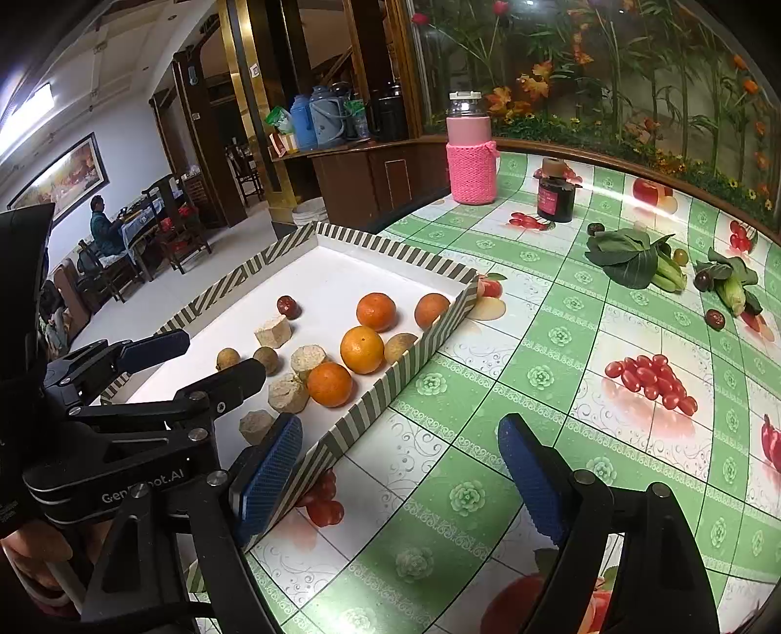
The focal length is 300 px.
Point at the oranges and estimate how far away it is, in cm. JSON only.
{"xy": [361, 349], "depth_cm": 20.7}
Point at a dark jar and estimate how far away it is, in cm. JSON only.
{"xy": [557, 194], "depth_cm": 34.7}
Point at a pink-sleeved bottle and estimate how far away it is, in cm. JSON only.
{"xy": [471, 156], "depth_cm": 37.7}
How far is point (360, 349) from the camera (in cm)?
20.7
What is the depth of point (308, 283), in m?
0.314
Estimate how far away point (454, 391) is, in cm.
20.7
